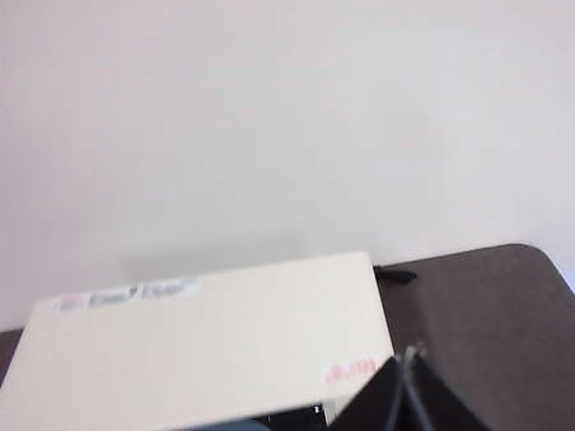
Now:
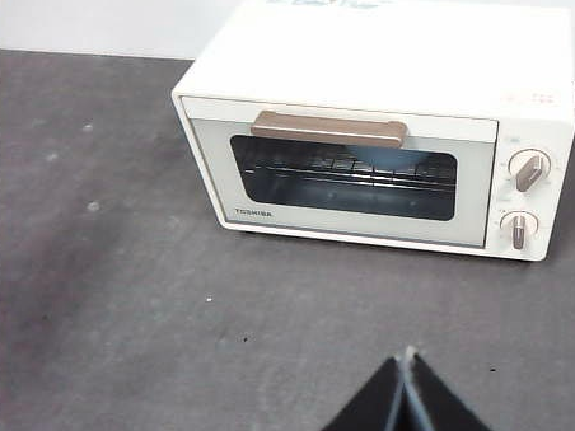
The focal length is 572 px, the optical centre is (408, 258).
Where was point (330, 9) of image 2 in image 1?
[132, 305]
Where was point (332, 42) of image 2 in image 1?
[143, 348]
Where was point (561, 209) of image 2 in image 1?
hidden
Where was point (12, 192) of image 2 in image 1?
out of view
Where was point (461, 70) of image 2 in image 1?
[281, 351]
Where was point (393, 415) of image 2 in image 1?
on the gripper
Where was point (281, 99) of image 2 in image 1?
out of view
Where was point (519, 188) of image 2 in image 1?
out of view
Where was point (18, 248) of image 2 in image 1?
out of view
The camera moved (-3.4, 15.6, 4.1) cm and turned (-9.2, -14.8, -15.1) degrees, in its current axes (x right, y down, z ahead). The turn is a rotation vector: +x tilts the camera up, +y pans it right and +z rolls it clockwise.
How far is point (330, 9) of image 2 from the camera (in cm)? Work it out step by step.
In image 1: (132, 305)
Lens distortion: small
With the camera's turn undone = (132, 305) rotated by (9.2, 14.8, 15.1) degrees = (304, 164)
Disparity in y = 164 - 9 = 155 px
Pixels from centre = 164 - 258 = -94 px
Depth = (focal length × move down - pixels from centre × move ahead) / disparity = (572 × 15.6 - (-94) × 4.1) / 155 = (8923.2 - (-385.4)) / 155 = 9308.6 / 155 = 60.1 cm
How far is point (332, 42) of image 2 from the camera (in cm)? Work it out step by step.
In image 1: (143, 348)
Lens distortion: small
With the camera's turn undone = (143, 348) rotated by (9.2, 14.8, 15.1) degrees = (305, 205)
Disparity in y = 205 - 42 = 163 px
Pixels from centre = 205 - 258 = -53 px
Depth = (focal length × move down - pixels from centre × move ahead) / disparity = (572 × 15.6 - (-53) × 4.1) / 163 = (8923.2 - (-217.3)) / 163 = 9140.5 / 163 = 56.1 cm
